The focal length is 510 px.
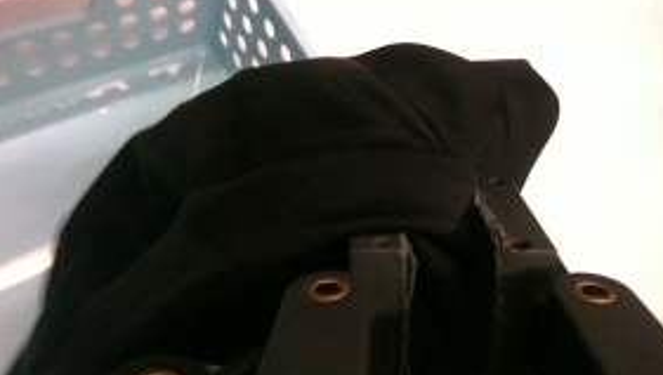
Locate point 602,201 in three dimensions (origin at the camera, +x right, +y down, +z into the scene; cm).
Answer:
(20.0, 1.1, 35.8)

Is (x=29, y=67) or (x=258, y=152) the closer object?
(x=258, y=152)

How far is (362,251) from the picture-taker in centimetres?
8.5

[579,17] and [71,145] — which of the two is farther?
[579,17]

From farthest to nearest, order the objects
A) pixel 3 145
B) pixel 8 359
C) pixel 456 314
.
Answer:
1. pixel 3 145
2. pixel 8 359
3. pixel 456 314

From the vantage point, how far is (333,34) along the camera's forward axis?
1.128 feet

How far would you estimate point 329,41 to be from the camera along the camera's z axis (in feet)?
1.118

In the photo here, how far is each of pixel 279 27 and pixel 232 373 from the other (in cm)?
19.3

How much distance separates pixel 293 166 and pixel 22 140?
8.83 inches

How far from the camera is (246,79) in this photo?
0.387 feet

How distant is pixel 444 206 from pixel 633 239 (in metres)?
0.331

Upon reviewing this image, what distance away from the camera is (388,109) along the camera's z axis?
10.7cm

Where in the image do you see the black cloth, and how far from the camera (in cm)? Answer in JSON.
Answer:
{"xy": [289, 204], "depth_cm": 9.3}

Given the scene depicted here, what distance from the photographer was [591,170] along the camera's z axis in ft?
1.197

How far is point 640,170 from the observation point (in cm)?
37.9

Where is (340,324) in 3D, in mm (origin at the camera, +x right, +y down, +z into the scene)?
(1, 18, 66)

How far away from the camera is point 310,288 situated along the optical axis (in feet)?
0.246

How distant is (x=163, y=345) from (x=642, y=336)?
0.268ft
